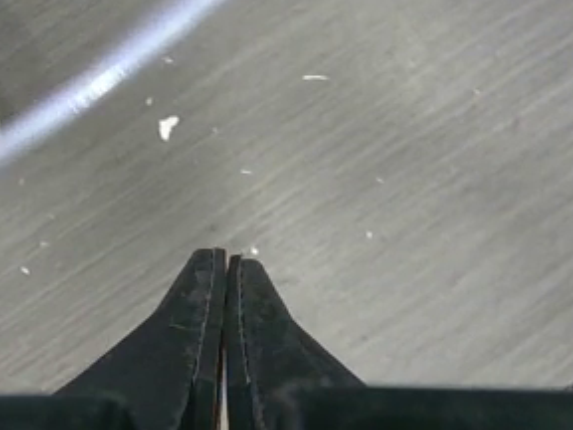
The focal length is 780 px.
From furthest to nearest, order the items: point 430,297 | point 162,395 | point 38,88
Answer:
1. point 430,297
2. point 38,88
3. point 162,395

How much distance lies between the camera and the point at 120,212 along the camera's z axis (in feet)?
1.043

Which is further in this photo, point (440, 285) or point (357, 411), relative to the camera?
point (440, 285)

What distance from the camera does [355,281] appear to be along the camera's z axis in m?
0.337

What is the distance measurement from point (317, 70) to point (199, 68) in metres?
0.049

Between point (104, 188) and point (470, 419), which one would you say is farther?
point (104, 188)

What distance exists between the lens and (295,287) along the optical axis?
1.091ft

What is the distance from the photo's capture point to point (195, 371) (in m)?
0.088

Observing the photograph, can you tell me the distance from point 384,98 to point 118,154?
114 millimetres

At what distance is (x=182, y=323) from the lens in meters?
0.104

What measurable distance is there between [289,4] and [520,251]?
0.146 m

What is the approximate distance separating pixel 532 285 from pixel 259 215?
12.4 centimetres

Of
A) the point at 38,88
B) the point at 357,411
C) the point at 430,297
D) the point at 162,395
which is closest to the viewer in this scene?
the point at 357,411

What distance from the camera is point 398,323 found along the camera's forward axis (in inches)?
13.44

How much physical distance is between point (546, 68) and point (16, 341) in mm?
252

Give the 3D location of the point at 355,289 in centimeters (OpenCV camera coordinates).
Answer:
(2.9, 3.2, 33.7)

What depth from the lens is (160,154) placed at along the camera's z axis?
31.8cm

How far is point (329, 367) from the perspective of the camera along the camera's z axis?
0.093 metres

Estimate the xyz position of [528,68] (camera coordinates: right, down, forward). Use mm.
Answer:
(104, -63, 340)

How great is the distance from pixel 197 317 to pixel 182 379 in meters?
0.022

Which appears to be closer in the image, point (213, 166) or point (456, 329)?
point (213, 166)

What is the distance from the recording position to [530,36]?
33.9cm

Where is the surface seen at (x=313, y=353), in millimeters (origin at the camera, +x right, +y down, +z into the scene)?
(3, 17, 96)
